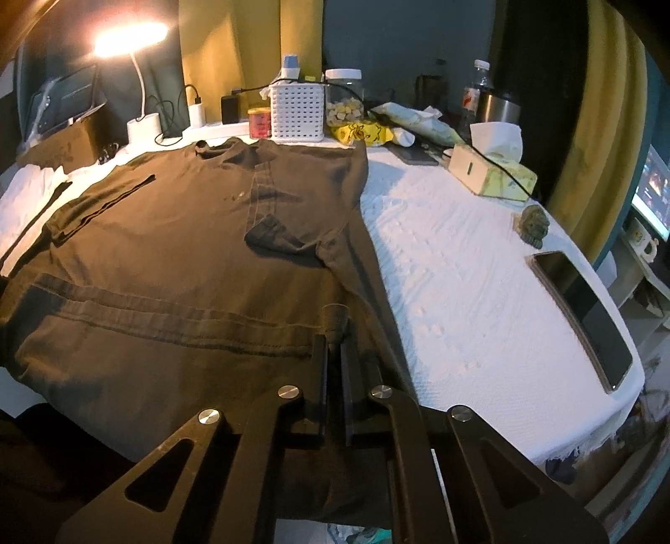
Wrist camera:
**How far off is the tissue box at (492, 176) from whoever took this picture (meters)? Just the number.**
0.275

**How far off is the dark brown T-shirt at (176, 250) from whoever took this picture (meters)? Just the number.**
0.195

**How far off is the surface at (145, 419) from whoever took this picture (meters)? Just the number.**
0.095

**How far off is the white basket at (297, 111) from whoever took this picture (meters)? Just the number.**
0.383

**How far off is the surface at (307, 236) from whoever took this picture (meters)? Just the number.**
0.207

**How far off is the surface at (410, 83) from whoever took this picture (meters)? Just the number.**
0.585

